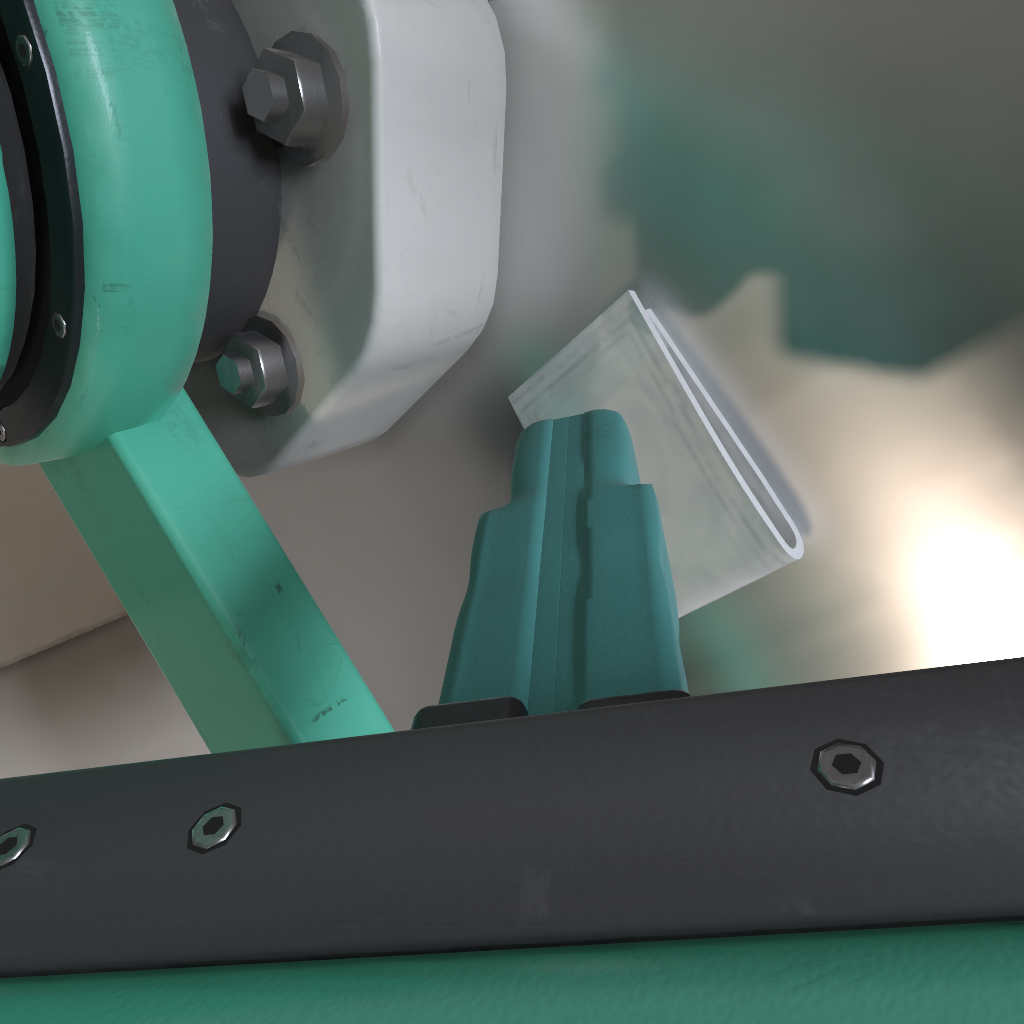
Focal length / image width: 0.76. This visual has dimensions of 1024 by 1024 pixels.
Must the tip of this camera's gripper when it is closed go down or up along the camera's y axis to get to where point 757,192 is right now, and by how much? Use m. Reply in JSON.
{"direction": "up", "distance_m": 0.058}

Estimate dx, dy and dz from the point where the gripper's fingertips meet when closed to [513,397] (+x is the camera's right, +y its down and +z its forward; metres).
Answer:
(-0.013, -0.021, 0.062)

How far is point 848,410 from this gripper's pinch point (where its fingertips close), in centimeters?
6.3

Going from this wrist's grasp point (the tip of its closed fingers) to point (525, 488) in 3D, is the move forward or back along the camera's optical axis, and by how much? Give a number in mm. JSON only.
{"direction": "back", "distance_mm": 24}

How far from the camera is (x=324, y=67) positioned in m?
0.163

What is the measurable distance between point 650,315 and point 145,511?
0.410 ft

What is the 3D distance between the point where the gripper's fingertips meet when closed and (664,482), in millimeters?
43

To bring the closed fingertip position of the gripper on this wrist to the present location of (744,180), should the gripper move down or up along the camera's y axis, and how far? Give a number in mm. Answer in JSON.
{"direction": "up", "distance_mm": 61}

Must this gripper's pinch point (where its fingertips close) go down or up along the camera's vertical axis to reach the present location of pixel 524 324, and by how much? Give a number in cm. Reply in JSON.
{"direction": "up", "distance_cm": 4.0}

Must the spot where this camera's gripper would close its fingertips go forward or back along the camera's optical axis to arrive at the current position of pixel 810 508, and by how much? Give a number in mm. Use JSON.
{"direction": "forward", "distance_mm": 30}

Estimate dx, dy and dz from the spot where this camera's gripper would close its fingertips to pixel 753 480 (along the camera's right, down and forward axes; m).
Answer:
(0.043, 0.003, 0.033)

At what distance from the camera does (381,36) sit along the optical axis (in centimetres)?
15.8

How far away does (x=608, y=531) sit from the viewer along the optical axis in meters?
0.110

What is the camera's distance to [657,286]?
18.7cm

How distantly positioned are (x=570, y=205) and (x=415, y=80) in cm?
4.6

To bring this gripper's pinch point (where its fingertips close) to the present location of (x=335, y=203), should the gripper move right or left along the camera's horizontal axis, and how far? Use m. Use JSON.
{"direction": "left", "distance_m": 0.052}

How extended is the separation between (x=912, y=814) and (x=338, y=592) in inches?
10.17

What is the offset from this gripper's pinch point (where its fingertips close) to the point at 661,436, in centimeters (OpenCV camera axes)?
(2.2, -0.8, 3.4)

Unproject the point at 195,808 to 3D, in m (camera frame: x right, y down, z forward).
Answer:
(-0.028, 0.026, 0.069)

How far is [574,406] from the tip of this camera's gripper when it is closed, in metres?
0.052
